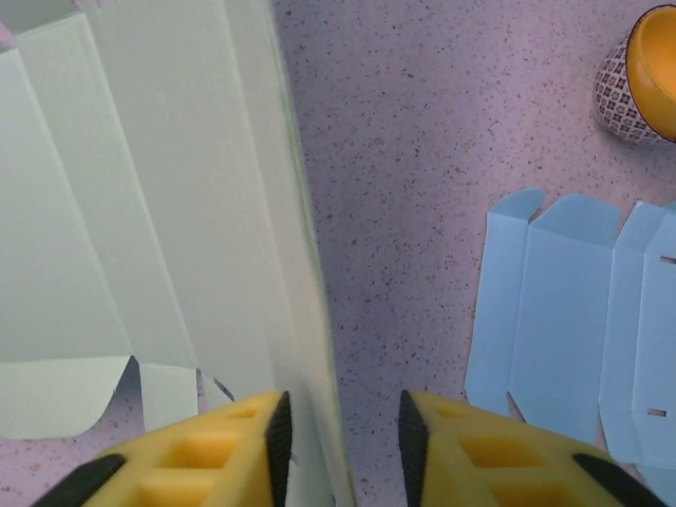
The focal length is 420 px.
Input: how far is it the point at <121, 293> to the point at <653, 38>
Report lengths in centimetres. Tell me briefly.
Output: Best guess: 44.6cm.
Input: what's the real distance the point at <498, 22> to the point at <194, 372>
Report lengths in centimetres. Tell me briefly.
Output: ~37.5cm
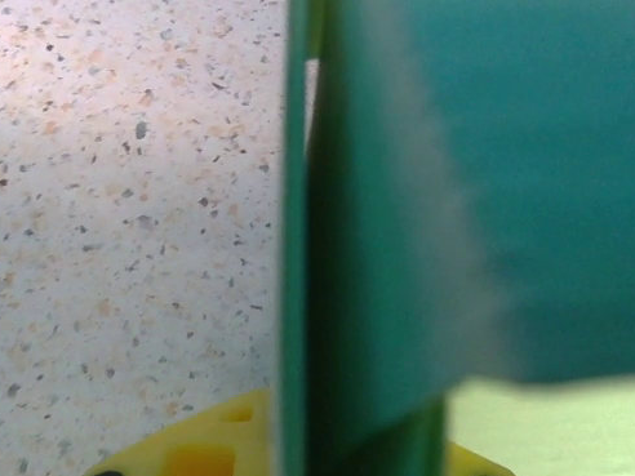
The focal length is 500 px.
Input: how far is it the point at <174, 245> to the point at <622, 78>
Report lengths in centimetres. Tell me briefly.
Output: Best guess: 14.5cm.
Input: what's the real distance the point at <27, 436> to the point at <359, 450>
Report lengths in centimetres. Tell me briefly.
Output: ~9.4cm
